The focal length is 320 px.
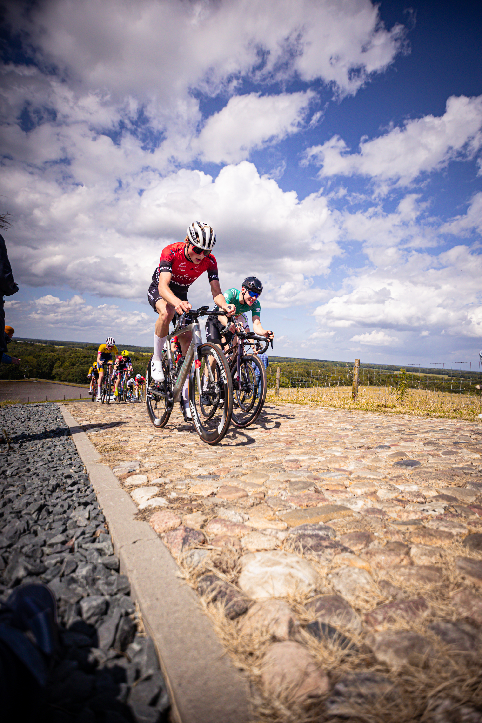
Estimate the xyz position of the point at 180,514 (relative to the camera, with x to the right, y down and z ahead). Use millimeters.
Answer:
(-383, 963, 2041)

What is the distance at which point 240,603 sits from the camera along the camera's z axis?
4.13 feet

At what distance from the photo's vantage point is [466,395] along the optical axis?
1044 cm

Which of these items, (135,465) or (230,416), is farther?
(230,416)

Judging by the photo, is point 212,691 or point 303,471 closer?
point 212,691

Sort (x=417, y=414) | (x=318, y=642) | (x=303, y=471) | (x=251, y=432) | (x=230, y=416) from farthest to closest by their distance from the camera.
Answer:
(x=417, y=414), (x=251, y=432), (x=230, y=416), (x=303, y=471), (x=318, y=642)

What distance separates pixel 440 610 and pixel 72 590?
1.47 metres

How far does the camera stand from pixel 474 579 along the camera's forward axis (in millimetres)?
1376

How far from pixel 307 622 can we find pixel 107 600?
802 millimetres

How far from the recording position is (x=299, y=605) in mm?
1251

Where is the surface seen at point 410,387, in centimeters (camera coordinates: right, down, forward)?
(597, 91, 1146)

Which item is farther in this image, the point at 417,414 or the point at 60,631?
the point at 417,414

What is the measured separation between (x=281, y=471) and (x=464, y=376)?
11530mm

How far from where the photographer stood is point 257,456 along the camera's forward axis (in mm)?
3646

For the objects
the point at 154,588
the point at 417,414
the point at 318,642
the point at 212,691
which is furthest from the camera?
the point at 417,414

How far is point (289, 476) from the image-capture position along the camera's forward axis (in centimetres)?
286

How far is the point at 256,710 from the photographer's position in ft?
2.77

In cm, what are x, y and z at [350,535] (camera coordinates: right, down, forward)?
(60, 95, 178)

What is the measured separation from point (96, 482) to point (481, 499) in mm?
2905

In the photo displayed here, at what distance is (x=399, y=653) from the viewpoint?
101 centimetres

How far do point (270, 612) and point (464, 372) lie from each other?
518 inches

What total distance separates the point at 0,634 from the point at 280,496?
1864 mm

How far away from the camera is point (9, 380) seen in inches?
1326
